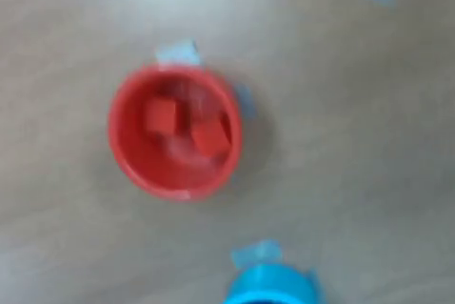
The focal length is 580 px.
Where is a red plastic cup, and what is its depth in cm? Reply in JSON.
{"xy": [162, 159], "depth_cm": 47.1}
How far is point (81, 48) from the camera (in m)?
0.467
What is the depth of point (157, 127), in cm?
45.1
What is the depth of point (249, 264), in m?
0.521
